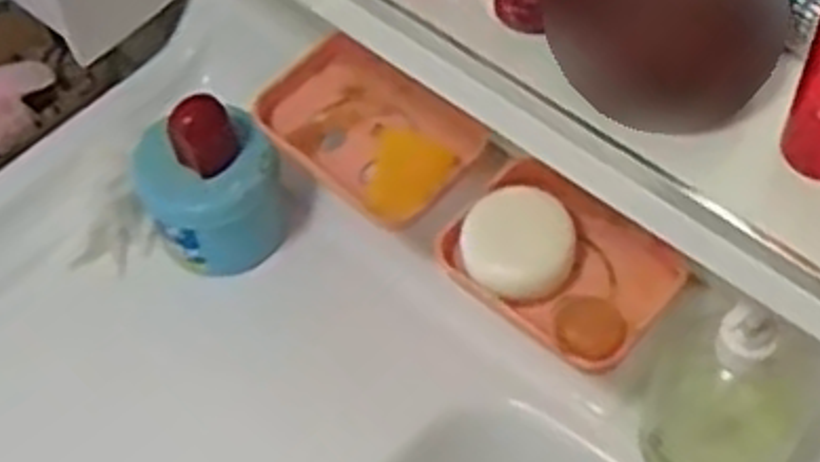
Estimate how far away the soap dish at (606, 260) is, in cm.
67.5
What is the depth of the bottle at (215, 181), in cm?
75.7
